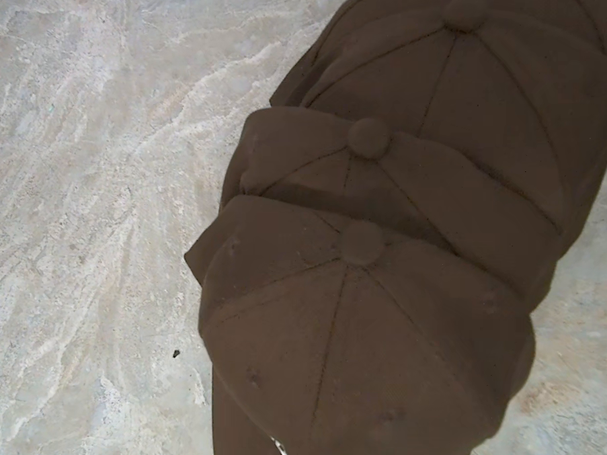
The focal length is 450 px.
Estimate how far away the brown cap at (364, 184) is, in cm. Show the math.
Physical size ≈ 14.8 cm
Edge pixels: (240, 142), (561, 251)
Size in the image = √((561 - 240)² + (251 - 142)²) = 339 px
Depth = focal length · physical size / size in the image = 450 · 14.8 / 339 = 19.6 cm
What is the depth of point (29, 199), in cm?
37.7
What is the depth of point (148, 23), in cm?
35.2
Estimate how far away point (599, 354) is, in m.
0.260
